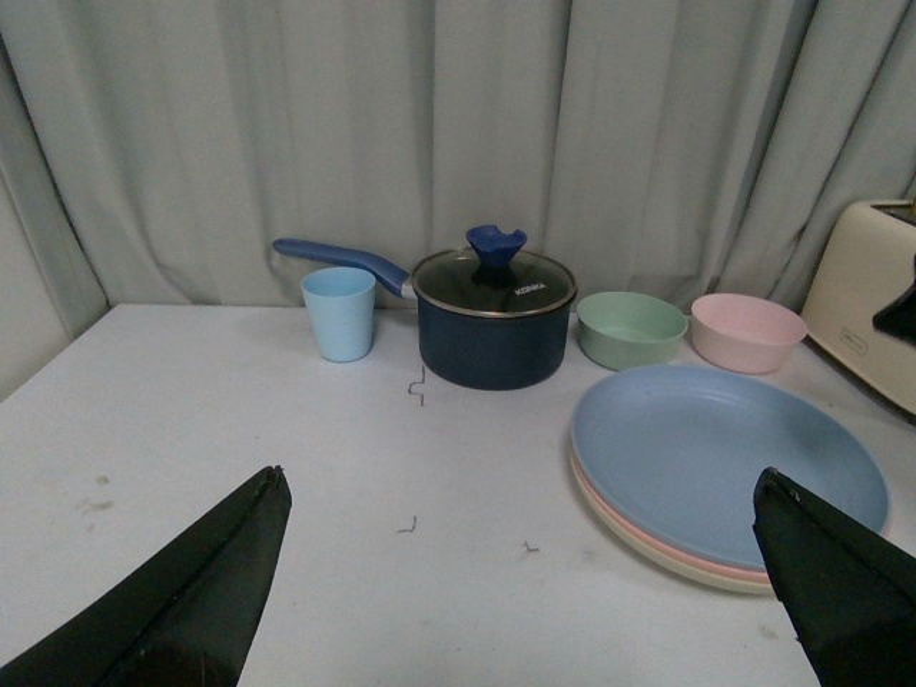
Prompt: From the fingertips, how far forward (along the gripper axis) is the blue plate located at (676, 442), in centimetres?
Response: It's 30.9 centimetres.

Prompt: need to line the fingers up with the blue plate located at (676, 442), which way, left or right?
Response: For the blue plate located at (676, 442), it's right.

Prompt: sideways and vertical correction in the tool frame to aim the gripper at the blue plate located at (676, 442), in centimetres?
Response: Go 18.0 centimetres to the right and 24.5 centimetres down.

